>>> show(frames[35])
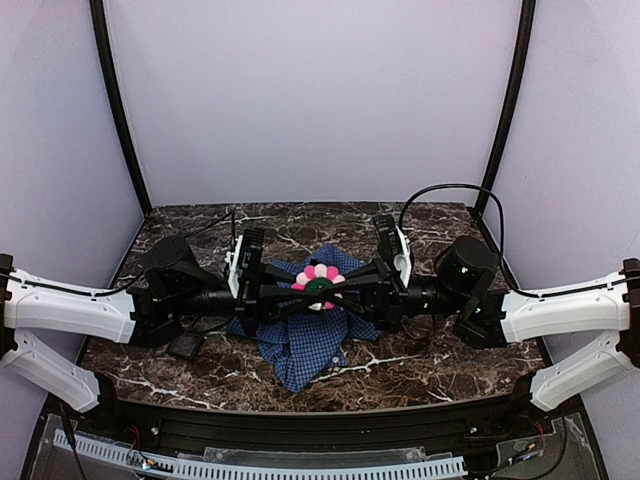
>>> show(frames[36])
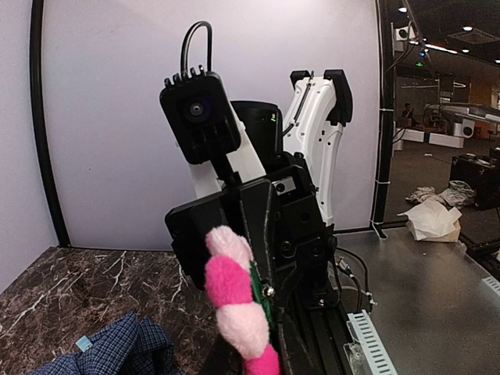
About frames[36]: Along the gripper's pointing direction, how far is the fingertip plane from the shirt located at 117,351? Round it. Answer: 10 centimetres
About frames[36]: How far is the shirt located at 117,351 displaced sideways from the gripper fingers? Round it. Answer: left 17 centimetres
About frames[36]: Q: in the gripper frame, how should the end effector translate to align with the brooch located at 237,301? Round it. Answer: left 0 centimetres and up 3 centimetres
